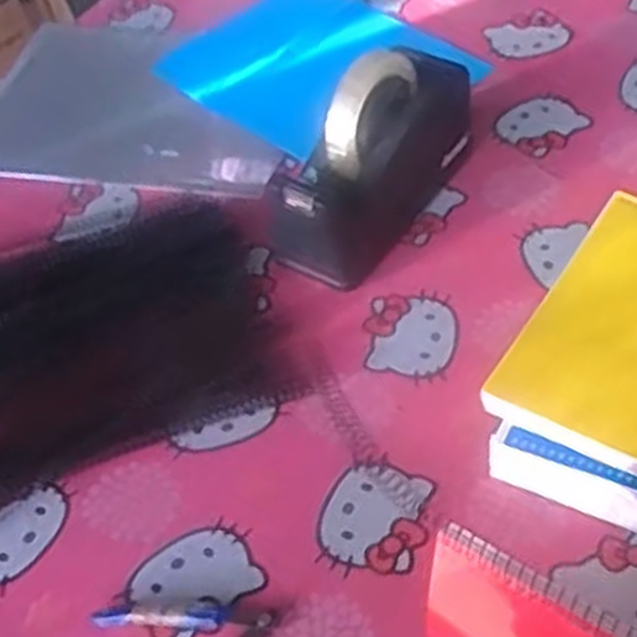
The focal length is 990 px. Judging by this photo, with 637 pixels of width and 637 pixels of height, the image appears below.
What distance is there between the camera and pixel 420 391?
2.436ft

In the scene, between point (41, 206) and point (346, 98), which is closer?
point (346, 98)

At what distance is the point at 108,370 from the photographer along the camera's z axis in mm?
795

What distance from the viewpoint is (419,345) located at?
77.2 centimetres

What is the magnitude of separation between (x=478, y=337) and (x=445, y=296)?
2.06 inches

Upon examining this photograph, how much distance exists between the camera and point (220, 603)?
2.157ft

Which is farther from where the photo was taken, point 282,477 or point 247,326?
point 247,326

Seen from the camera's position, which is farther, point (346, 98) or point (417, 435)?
point (346, 98)

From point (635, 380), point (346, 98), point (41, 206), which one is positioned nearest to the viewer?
point (635, 380)

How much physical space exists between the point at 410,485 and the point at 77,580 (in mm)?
231

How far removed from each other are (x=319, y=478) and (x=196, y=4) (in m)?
0.666

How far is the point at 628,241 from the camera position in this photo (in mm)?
671

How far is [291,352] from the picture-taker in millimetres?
779

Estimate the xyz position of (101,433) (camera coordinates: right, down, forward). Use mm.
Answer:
(-157, 86, 758)

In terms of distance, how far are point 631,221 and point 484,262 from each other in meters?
0.161

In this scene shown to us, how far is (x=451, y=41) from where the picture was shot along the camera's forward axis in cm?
102.6

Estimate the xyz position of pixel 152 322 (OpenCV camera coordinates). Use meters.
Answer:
(-0.129, 0.004, 0.819)

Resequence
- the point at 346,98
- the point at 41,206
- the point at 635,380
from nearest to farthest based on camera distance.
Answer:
the point at 635,380 → the point at 346,98 → the point at 41,206

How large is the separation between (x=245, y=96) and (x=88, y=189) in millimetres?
196

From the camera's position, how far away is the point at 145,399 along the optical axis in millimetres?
773

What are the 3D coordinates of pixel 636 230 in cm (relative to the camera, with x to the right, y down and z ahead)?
(22.3, -6.2, 67.6)

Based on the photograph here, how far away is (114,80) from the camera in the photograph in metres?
1.078

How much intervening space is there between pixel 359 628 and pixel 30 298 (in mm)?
413
